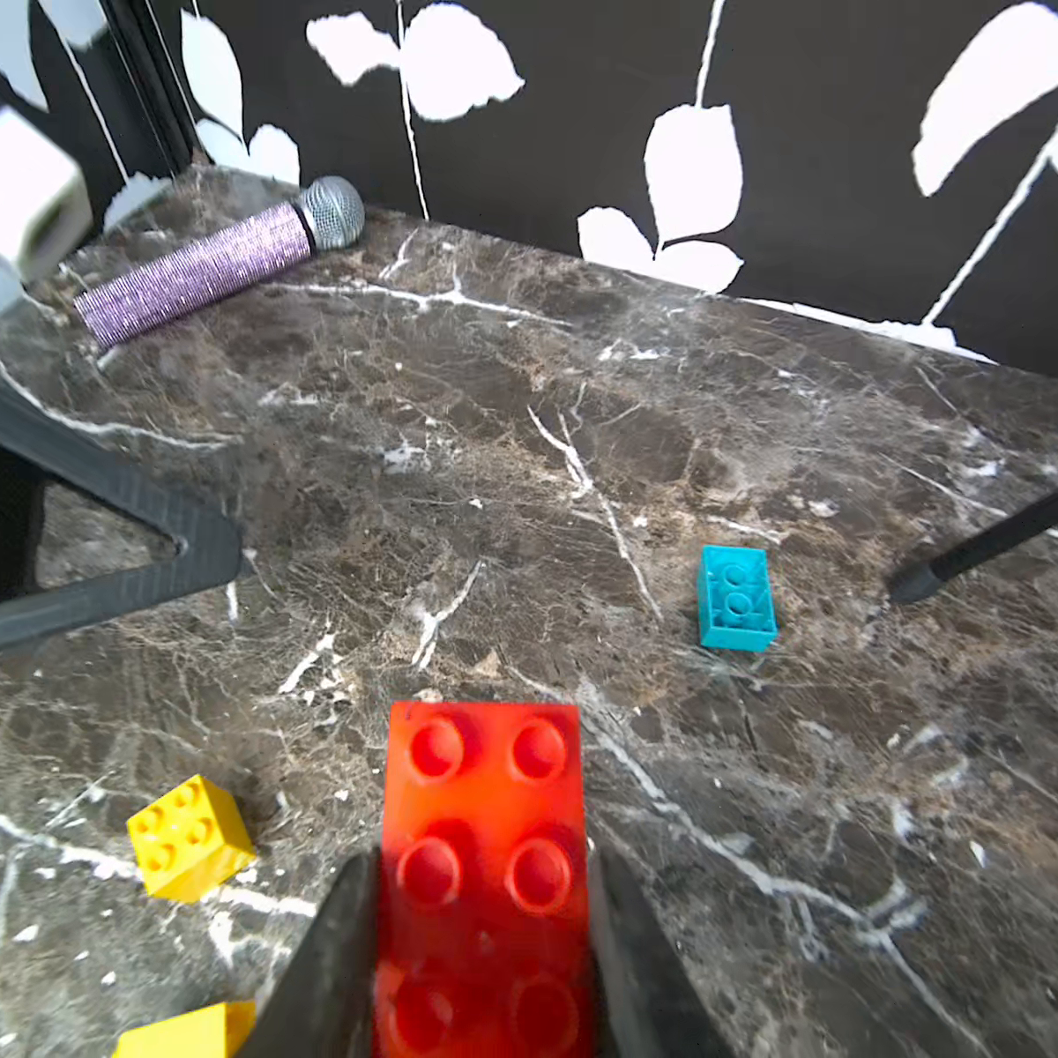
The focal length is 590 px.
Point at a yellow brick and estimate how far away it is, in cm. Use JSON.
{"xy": [191, 843], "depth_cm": 24.2}
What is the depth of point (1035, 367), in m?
0.432
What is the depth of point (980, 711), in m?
0.292
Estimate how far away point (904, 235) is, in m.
0.414
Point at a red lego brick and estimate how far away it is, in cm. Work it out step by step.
Position in the image: (485, 986)
Edge pixels: (382, 879), (585, 879)
Size in the image = 585 - 382 = 203 px
True size ≈ 3.0 cm
Distance from the camera = focal length × true size / size in the image = 590 × 3.0 / 203 = 8.7 cm
